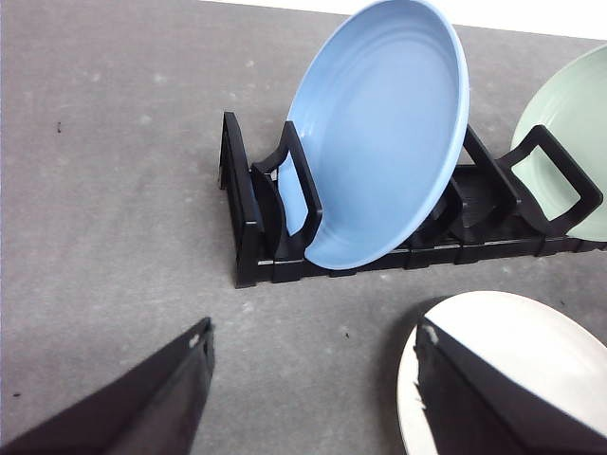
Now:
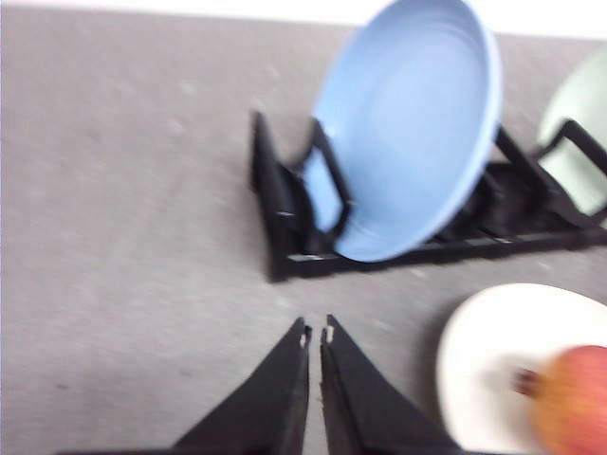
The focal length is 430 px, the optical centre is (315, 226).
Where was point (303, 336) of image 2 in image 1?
on the gripper
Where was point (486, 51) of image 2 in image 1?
[455, 65]
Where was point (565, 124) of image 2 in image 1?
[536, 132]
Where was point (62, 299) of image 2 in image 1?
[20, 301]
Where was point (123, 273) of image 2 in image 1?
[85, 275]
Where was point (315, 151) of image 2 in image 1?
[287, 153]
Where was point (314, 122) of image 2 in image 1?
[287, 123]
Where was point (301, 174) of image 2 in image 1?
[272, 176]
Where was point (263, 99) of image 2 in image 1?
[239, 92]
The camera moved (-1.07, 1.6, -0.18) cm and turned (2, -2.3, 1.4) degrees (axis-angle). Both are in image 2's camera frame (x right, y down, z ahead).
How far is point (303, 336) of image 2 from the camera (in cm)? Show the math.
Match in image 1: it moves with the camera, so can't triangulate
Depth by eye ≈ 11.3 cm
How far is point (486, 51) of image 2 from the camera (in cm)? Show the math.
Match in image 1: (455, 65)
Lens distortion: small
Without the rotation = (455, 65) rotated by (-2, 2.3, -1.4) degrees = (469, 76)
Shift in y = 76 - 51 = 25 px
Pixels from centre = 76 - 226 = -150 px
Depth = (focal length * move down - pixels from centre * move ahead) / shift = (430 * 1.6 - (-150) * (-0.18)) / 25 = (688 - 27) / 25 = 661 / 25 = 26.4 cm
